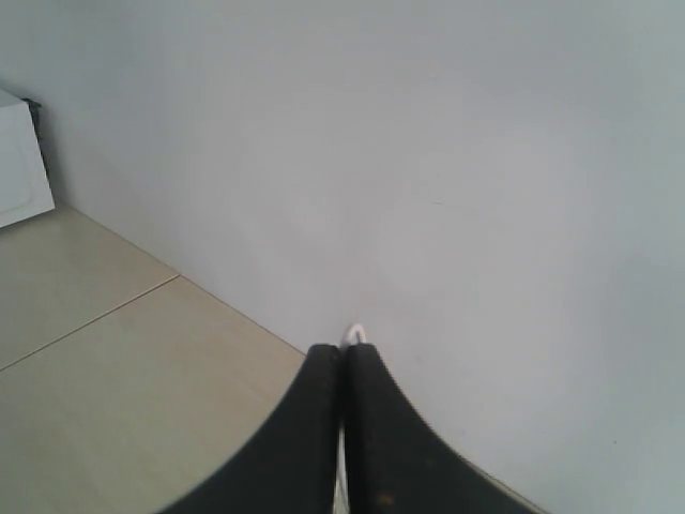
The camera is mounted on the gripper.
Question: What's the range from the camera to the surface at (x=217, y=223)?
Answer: approximately 86.6 centimetres

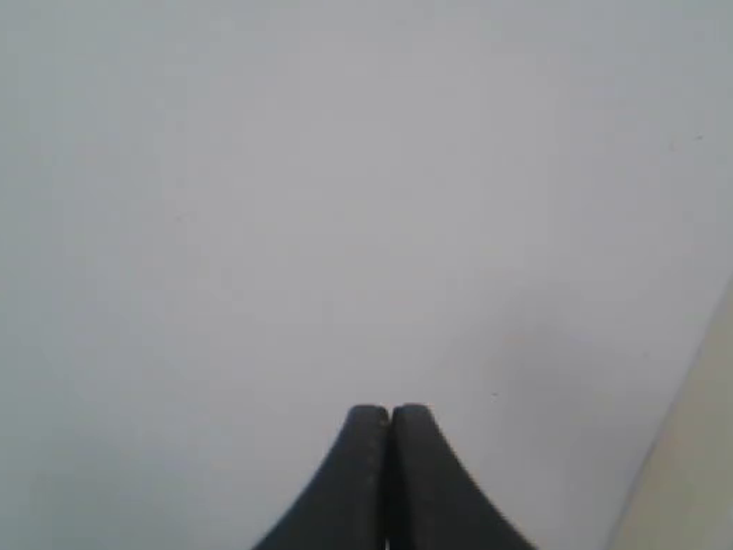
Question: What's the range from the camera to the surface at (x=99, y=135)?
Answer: approximately 67.0 centimetres

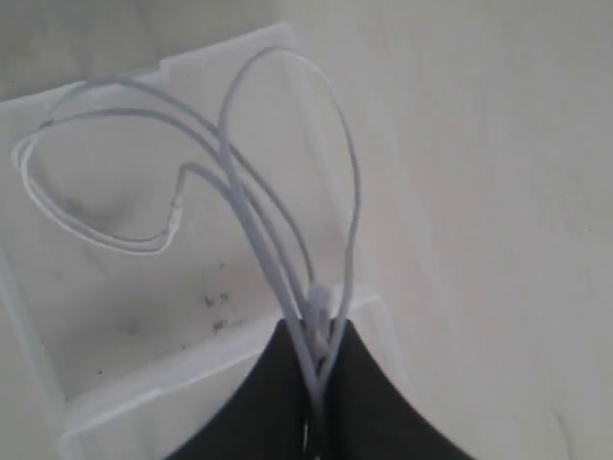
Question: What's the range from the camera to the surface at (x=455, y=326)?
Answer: approximately 20.5 centimetres

